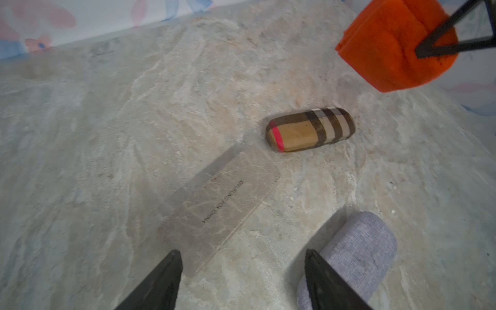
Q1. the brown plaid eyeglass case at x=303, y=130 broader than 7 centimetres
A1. No

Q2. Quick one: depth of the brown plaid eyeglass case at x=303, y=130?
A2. 26.9 centimetres

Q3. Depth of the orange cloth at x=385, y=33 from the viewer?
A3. 22.8 centimetres

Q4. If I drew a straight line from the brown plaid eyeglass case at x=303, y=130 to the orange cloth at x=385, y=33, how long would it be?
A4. 15.2 centimetres

